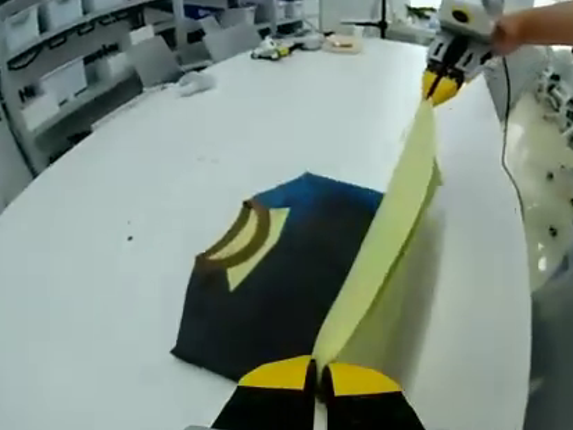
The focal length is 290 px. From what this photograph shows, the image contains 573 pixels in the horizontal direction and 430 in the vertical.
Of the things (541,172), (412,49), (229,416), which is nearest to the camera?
(229,416)

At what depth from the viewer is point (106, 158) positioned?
2.160ft

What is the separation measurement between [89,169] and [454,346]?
32.65 inches

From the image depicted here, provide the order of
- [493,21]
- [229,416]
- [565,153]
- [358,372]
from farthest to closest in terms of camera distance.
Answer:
[565,153] > [493,21] > [358,372] > [229,416]

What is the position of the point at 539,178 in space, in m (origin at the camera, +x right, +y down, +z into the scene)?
(2.045, -0.340, 1.743)

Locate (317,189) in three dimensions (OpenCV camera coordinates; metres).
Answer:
(0.048, -0.041, 0.469)

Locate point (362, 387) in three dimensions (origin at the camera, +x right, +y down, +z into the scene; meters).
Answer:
(0.024, 0.057, 0.083)

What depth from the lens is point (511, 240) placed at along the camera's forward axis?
0.36m

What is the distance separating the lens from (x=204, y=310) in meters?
0.33

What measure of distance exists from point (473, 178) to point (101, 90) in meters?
2.20

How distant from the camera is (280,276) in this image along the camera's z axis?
35.3 cm

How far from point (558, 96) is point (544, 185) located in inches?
106.72

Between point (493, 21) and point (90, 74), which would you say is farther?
point (90, 74)

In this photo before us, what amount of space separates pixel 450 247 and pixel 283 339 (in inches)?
10.19

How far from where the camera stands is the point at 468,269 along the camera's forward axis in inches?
13.13

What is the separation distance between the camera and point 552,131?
7.994 feet

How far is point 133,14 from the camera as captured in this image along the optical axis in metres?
2.09

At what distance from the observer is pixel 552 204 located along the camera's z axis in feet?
4.95

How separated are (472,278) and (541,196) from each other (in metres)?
2.09

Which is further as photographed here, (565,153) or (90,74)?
(565,153)

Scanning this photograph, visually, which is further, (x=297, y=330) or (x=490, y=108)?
(x=490, y=108)

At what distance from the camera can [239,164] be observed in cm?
55.4

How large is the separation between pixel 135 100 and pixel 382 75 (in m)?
0.99
